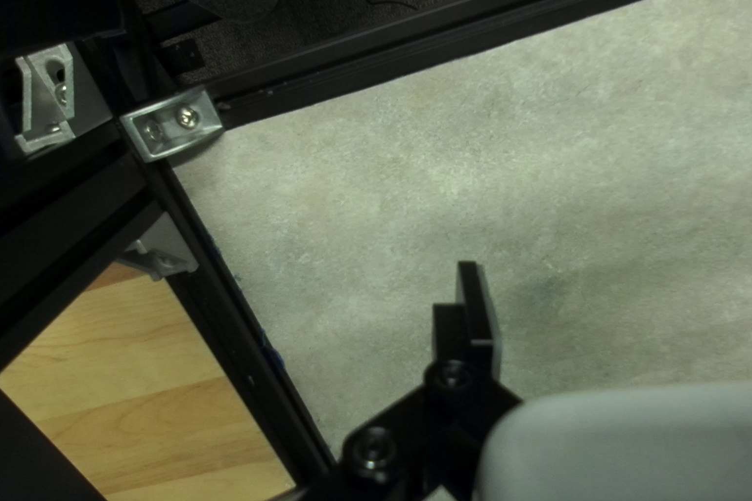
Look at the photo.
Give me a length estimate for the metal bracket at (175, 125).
about 3.5 cm
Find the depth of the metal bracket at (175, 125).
about 21.4 cm
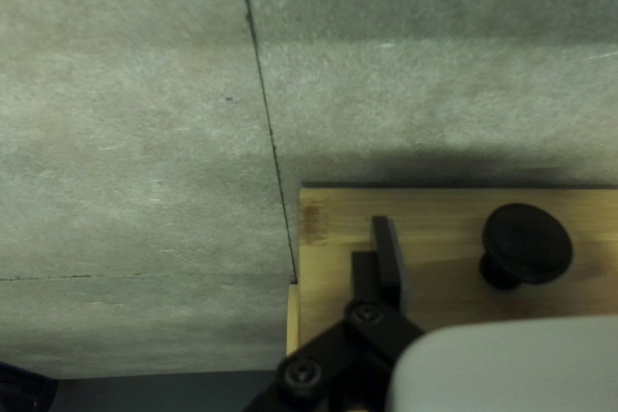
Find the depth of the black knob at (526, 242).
about 15.5 cm
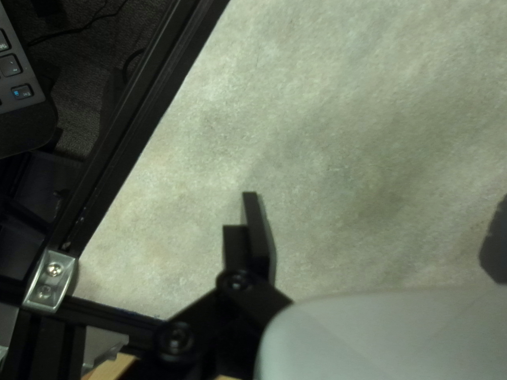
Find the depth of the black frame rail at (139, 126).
about 20.5 cm
